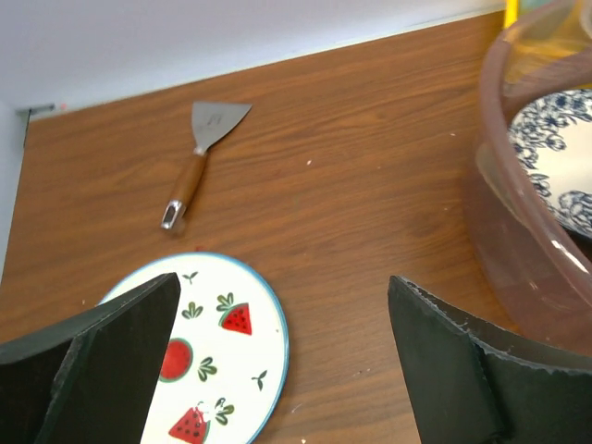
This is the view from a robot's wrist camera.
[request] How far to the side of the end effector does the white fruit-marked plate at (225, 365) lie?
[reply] Left by 6.3 cm
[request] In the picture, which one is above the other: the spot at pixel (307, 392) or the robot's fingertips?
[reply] The robot's fingertips
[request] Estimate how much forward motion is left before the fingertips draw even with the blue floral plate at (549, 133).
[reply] About 26.8 cm
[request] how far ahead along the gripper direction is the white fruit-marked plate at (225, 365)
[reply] About 4.5 cm
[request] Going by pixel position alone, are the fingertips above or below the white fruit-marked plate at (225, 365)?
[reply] Above
